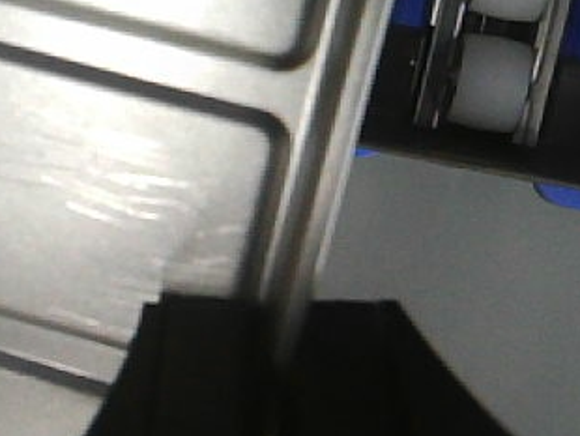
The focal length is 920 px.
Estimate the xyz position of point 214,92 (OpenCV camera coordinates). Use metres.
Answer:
(-0.010, -0.016, 0.117)

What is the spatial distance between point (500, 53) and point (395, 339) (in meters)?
0.199

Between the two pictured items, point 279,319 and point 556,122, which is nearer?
point 279,319

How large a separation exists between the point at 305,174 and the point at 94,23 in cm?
3.3

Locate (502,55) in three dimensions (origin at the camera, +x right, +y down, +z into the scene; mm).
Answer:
(66, -50, 285)

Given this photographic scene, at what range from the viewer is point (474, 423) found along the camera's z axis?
88mm

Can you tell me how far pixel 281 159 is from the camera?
11.9 cm

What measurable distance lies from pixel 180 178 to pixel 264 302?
0.019 metres

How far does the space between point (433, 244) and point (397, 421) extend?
0.943 metres

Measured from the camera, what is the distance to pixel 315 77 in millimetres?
117

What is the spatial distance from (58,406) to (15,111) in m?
0.042

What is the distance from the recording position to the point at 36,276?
0.412ft

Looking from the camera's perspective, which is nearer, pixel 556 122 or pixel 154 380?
pixel 154 380

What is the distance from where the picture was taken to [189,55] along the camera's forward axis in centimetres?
11.6

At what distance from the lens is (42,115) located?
0.119 metres

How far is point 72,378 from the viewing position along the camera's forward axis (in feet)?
0.430

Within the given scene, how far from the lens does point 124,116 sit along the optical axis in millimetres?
118

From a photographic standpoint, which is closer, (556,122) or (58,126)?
(58,126)

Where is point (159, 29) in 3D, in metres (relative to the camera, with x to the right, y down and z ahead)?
(-0.016, -0.024, 0.115)

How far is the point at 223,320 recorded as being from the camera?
0.359 ft

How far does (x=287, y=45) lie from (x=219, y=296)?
32mm
